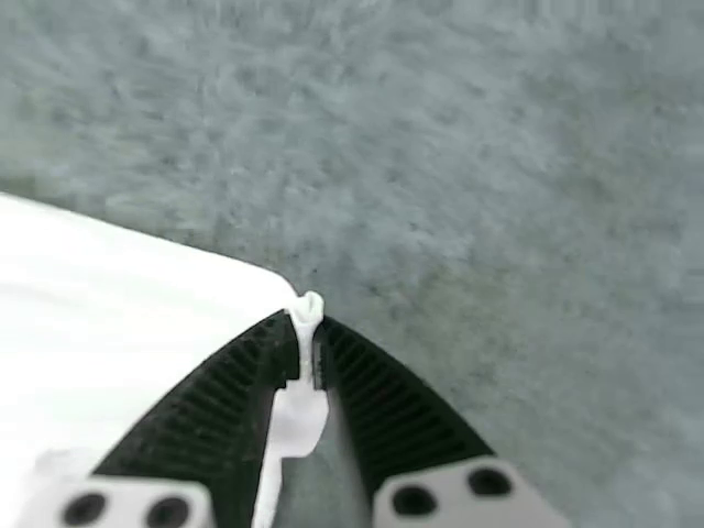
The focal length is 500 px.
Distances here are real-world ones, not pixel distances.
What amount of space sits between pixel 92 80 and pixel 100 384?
0.078m

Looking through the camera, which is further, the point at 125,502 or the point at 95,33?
the point at 95,33

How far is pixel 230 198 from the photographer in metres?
0.138

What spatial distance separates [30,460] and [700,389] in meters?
0.209

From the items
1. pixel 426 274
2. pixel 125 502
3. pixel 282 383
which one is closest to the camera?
pixel 125 502

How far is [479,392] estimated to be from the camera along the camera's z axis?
0.526 ft

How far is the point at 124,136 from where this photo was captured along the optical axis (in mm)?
131

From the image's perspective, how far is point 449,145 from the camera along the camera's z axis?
0.142 meters

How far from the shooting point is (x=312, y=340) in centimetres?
13.2

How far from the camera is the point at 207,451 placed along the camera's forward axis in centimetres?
8.5

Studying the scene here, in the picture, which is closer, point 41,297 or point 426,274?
point 41,297

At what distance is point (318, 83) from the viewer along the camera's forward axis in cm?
13.4

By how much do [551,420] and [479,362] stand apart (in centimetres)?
3.4

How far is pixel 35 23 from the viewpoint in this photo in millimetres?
123

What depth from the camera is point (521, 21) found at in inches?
5.35

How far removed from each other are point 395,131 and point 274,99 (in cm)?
3.4

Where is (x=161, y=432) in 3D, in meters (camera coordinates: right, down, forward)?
(-0.032, 0.031, 0.089)

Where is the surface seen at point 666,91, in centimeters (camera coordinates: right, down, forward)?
(9.3, -4.8, 14.6)

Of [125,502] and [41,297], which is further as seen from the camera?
[41,297]

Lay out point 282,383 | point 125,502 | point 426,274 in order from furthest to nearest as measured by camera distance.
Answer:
1. point 426,274
2. point 282,383
3. point 125,502

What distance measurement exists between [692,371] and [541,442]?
57mm

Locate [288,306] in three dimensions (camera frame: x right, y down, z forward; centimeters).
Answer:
(-1.5, 1.3, 13.6)

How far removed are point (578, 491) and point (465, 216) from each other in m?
0.106
